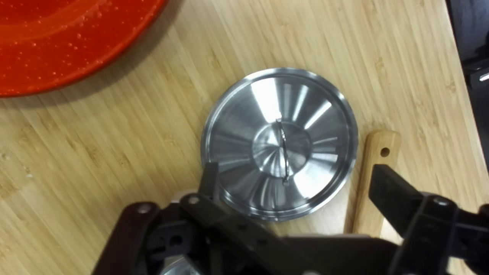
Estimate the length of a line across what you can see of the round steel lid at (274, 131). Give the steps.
True span: about 12.1 cm
Edge pixels: (247, 76), (313, 210)
Span in the image = sqrt((313 - 247)^2 + (210 - 76)^2) = 149 px
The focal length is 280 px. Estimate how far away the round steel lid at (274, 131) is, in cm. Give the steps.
Depth = focal length * true span / span in the image = 280 * 12.1 / 149 = 22.7 cm
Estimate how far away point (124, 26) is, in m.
0.17
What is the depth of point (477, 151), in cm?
23.5
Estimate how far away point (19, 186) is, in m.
0.22
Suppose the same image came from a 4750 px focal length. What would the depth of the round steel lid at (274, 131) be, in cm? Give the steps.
Depth = focal length * true span / span in the image = 4750 * 12.1 / 149 = 385.7 cm
